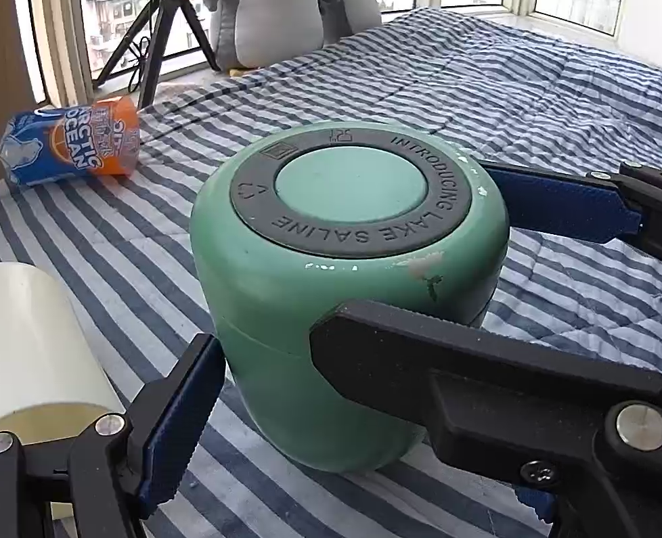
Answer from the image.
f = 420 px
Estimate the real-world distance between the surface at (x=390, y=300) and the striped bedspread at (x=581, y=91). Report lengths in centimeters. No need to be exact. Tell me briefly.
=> 61 cm or so.
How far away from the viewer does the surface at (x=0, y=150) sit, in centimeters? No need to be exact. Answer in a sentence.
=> It's about 26 cm away.
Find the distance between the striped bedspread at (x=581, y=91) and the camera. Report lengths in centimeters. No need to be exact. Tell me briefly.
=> 49 cm or so.
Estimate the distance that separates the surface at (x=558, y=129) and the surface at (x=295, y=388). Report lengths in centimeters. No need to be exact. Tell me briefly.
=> Just about 44 cm.
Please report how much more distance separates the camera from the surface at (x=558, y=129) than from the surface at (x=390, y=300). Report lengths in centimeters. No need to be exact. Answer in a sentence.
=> I'd say 32 cm.
